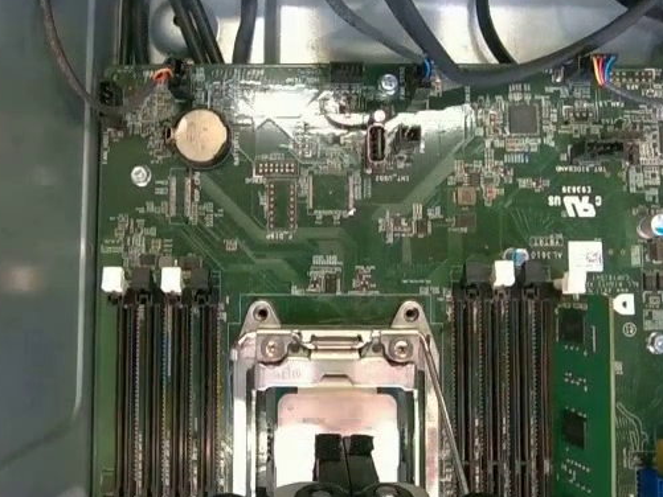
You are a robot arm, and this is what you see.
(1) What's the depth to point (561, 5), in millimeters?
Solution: 221 millimeters
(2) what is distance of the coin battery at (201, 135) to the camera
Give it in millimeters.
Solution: 194 millimeters
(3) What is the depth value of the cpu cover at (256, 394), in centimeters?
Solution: 18.8 centimeters
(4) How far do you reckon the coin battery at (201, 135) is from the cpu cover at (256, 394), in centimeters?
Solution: 9.7 centimeters
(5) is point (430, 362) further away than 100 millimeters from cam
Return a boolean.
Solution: True
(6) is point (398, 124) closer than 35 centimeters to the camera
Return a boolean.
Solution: True
